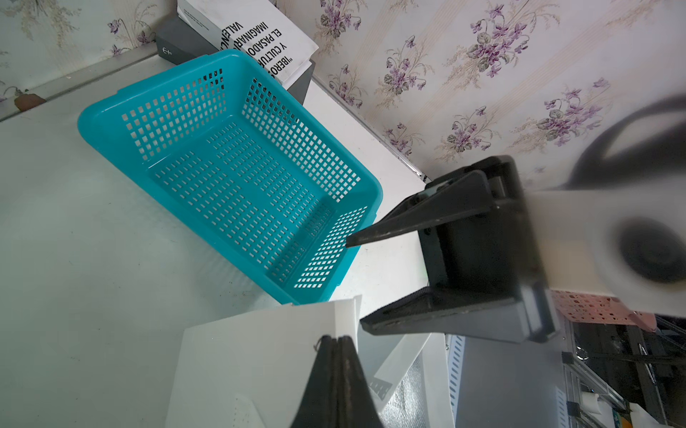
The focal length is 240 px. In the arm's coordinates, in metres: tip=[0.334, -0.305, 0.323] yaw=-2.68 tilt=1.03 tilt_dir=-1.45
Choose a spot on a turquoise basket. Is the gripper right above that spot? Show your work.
Turquoise basket: pixel (205, 132)
Spot straight below the gripper: (230, 343)
Offset right in the image ≈ -0.101 m
Offset up in the image ≈ 0.315 m
Image right, in the arm's axes = (cos(yaw), sin(yaw)) = (cos(-2.68), sin(-2.68)) = (-0.895, -0.445)
Image up, in the arm's axes = (-sin(yaw), cos(yaw)) = (0.445, -0.895)
Move = offset right * image right + offset up * image up = -0.101 * (-0.895, -0.445) + 0.315 * (0.445, -0.895) = (0.231, -0.237) m
Goal = tip + move = (0.334, -0.305) + (0.231, -0.237) = (0.565, -0.542) m
Length of the move = sqrt(0.231^2 + (-0.237)^2) = 0.331 m
Lined up (within 0.02 m)? 0.331 >= 0.02, so no
